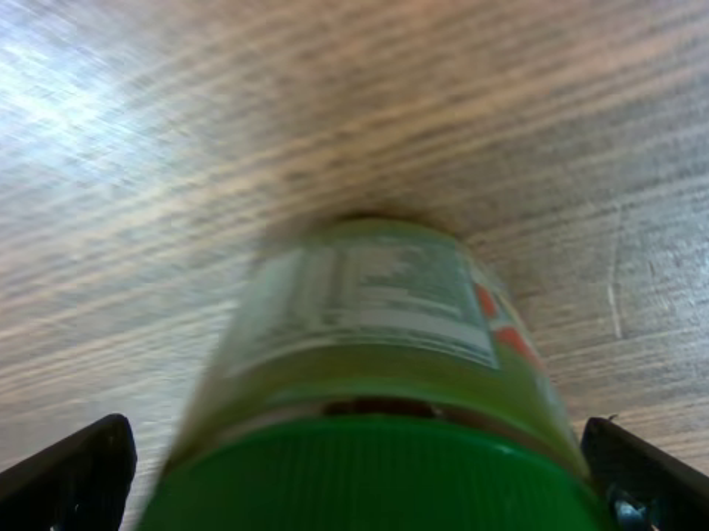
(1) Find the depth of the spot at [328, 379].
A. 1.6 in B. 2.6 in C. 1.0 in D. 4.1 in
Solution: B
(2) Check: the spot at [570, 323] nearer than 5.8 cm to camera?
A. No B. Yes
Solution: A
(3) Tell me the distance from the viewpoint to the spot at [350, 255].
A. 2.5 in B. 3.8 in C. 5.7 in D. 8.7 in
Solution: B
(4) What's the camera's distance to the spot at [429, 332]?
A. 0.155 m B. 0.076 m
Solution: B
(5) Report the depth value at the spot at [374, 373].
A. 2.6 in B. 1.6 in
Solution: A
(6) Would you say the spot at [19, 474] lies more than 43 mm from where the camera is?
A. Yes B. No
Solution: A
